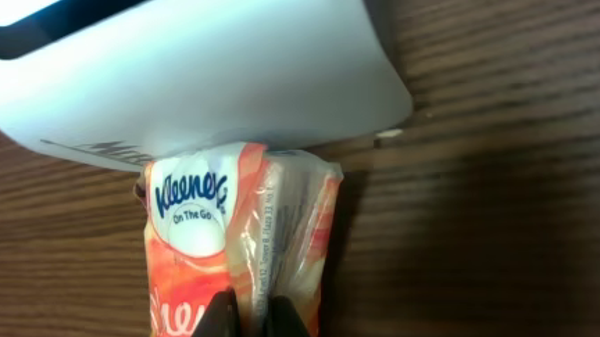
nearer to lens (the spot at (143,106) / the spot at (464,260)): the spot at (143,106)
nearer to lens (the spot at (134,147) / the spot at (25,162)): the spot at (134,147)
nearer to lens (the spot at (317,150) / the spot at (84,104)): the spot at (84,104)
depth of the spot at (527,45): 107 mm
